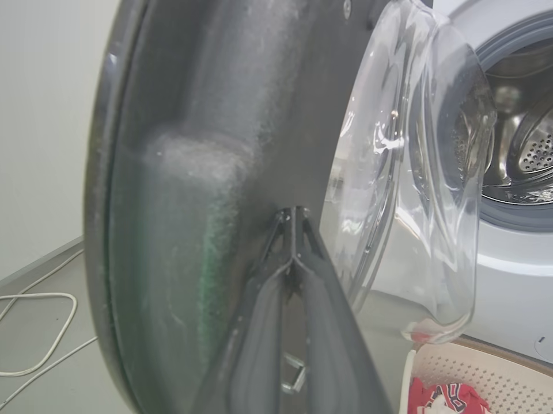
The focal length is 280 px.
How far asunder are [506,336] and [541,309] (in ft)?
0.34

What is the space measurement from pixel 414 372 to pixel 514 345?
0.28 m

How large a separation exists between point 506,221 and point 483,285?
14.4 centimetres

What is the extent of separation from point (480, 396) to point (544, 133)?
2.033 ft

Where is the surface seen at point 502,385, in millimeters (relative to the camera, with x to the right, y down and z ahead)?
(400, 320, 457)

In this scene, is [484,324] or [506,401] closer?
[506,401]

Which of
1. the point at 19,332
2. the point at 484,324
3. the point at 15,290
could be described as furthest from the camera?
the point at 15,290

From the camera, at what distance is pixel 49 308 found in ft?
2.56

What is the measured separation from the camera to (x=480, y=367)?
1.529ft

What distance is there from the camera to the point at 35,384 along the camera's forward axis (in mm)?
599

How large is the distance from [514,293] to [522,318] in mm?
69

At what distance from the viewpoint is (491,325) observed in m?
0.56

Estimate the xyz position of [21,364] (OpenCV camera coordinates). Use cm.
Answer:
(-57.0, 35.2, 64.4)

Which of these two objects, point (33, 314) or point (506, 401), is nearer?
point (506, 401)

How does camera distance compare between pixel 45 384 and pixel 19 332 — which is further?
pixel 19 332

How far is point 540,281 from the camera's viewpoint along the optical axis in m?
0.47

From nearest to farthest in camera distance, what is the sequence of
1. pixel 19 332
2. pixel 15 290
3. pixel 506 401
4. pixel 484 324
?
pixel 506 401
pixel 484 324
pixel 19 332
pixel 15 290

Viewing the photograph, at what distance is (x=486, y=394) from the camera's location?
1.567 feet

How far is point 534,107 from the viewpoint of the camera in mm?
600

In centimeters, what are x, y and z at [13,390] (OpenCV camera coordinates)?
(-54.7, 38.2, 59.5)

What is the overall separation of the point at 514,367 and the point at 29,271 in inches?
50.56

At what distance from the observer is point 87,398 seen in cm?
57.2

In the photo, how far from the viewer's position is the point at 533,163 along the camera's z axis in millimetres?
668
